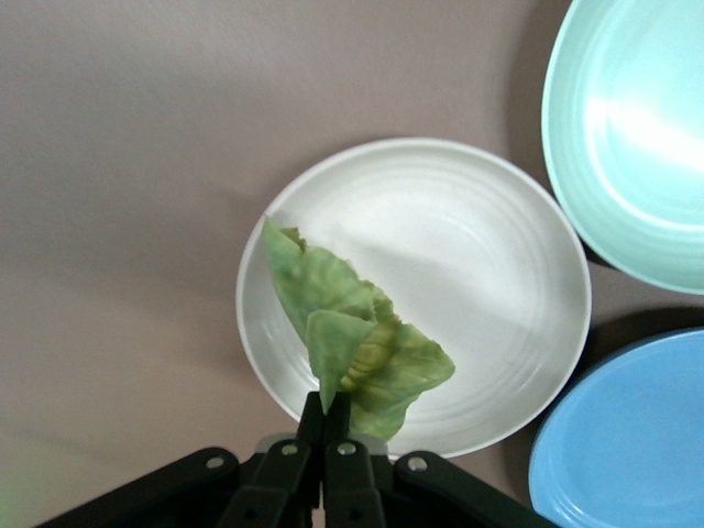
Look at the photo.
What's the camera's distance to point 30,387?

314 millimetres

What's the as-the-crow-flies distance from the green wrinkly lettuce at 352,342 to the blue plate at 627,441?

242 millimetres

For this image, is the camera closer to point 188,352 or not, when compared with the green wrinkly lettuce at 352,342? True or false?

false

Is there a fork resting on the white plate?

No, there is no fork on the white plate.

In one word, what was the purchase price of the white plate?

Unknown

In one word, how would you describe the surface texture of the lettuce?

Wrinkly

